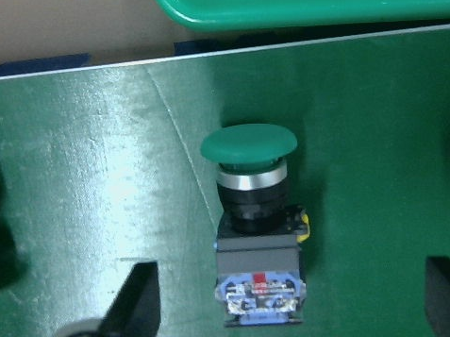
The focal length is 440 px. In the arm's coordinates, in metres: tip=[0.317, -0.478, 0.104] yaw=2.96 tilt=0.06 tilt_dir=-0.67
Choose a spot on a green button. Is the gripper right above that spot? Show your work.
Green button: pixel (241, 145)
Spot straight below the gripper: (288, 260)
Error right in the picture ≈ -0.018 m
Error up in the picture ≈ 0.042 m
Picture right, in the arm's axes = (cos(yaw), sin(yaw)) = (cos(2.96), sin(2.96)) = (-0.984, 0.181)
Picture up, in the arm's axes = (-sin(yaw), cos(yaw)) = (-0.181, -0.984)
Move = error right × picture right + error up × picture up = -0.018 × (-0.984, 0.181) + 0.042 × (-0.181, -0.984) = (0.010, -0.045) m
New position = tip + move = (0.317, -0.478) + (0.010, -0.045) = (0.327, -0.523) m
Distance to move = √(0.010² + (-0.045)²) = 0.046 m
Lined up (within 0.02 m)? 0.046 ≥ 0.02, so no
